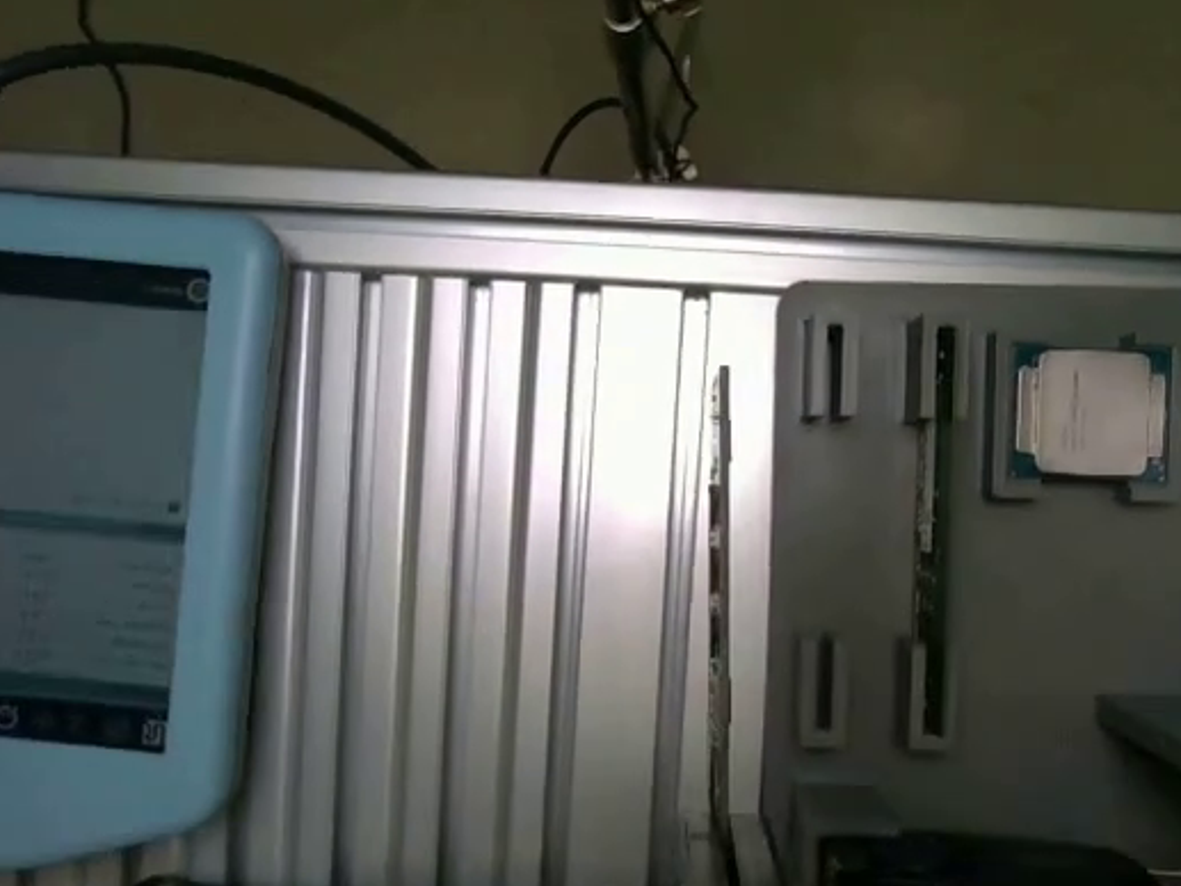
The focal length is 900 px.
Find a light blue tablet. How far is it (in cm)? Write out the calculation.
Pixel: (101, 334)
Edge pixels: (102, 204), (102, 848)
Apparent size = 848 - 204 = 644 px
True size ≈ 21.6 cm
Depth = focal length · true size / apparent size = 900 · 21.6 / 644 = 30.2 cm
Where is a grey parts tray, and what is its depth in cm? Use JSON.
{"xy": [1081, 594], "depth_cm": 31.7}
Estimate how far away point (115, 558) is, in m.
0.303
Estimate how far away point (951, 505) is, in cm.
31.7
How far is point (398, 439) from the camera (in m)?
0.331
